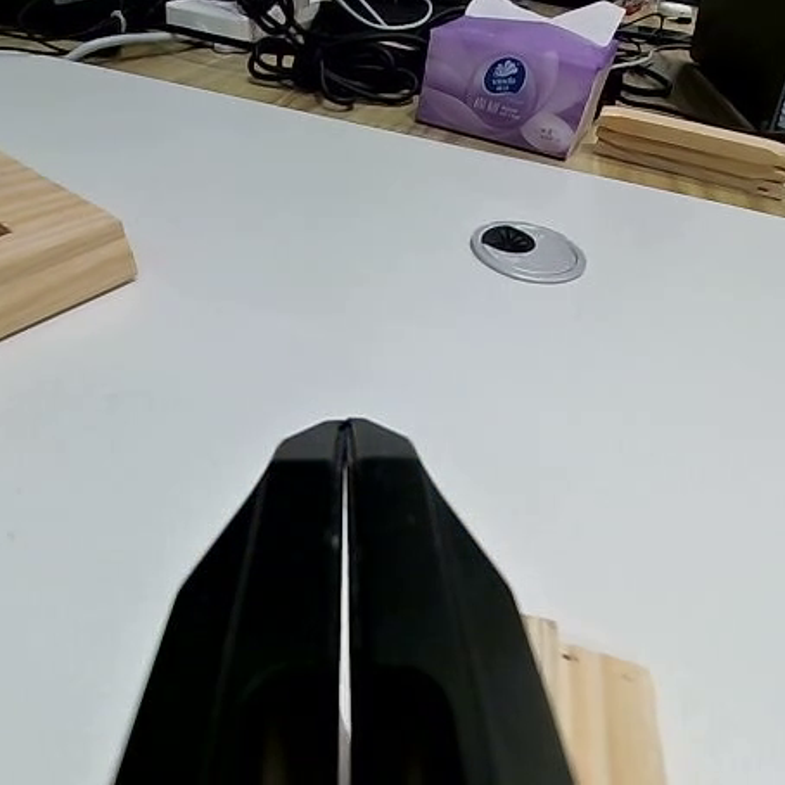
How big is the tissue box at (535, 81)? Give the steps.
Actual span ≈ 12.2 cm
Opposite edges: (429, 53), (596, 98)
Span in the image = √((596 - 429)² + (98 - 53)²) = 173 px
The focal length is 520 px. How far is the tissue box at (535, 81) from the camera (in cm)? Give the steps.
Distance = focal length · actual span / span in the image = 520 · 12.2 / 173 = 36.7 cm
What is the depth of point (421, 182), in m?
0.314
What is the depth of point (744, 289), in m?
0.261
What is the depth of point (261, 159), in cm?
31.3
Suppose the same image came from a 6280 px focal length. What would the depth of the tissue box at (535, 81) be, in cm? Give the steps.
Distance = focal length · actual span / span in the image = 6280 · 12.2 / 173 = 442.9 cm
